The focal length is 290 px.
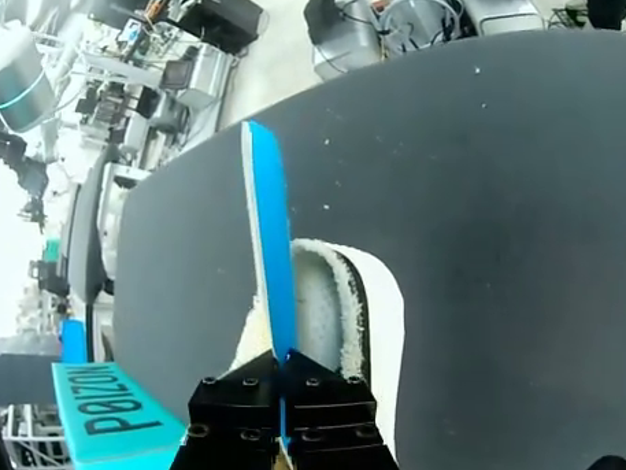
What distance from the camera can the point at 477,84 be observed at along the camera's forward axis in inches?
5.77

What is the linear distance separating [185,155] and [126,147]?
2895 millimetres

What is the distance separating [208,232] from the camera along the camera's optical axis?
0.298m

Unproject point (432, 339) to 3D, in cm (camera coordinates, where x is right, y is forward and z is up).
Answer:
(6.8, 14.6, -5.7)

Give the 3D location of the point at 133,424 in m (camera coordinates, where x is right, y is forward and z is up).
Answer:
(-0.217, 0.250, -0.235)

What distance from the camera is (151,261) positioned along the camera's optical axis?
15.54 inches

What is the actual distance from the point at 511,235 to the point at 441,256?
43 millimetres

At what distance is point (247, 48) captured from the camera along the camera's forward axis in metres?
1.746

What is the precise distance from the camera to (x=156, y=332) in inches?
13.91

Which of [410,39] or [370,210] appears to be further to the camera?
[410,39]

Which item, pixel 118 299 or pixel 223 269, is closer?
pixel 223 269

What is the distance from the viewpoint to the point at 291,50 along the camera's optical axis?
143.8 cm

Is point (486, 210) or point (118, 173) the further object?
point (118, 173)

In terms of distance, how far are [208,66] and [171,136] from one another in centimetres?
74.2

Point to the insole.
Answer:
(271, 236)

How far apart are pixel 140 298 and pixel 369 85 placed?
0.444 m

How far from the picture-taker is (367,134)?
0.637 feet

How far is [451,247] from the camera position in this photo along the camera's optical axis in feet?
0.489
